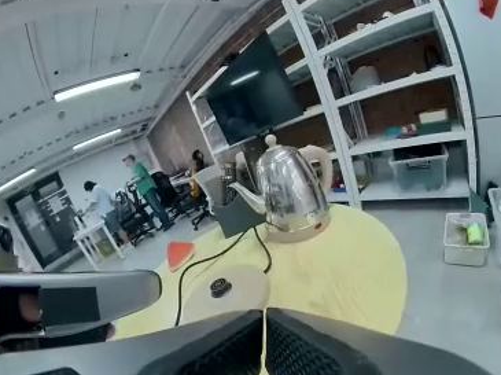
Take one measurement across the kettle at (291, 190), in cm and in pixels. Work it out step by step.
True size ≈ 19.3 cm
Endpoints: (257, 164), (328, 218)
Apparent size = √((328 - 257)² + (218 - 164)²) = 89 px
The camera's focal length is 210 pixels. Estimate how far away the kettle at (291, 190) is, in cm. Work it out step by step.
Depth = focal length × true size / apparent size = 210 × 19.3 / 89 = 45.5 cm
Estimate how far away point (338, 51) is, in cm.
141.9
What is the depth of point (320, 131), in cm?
239.8
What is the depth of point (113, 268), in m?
2.910
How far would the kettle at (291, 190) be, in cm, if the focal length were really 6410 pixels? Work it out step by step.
Depth = focal length × true size / apparent size = 6410 × 19.3 / 89 = 1390.0 cm
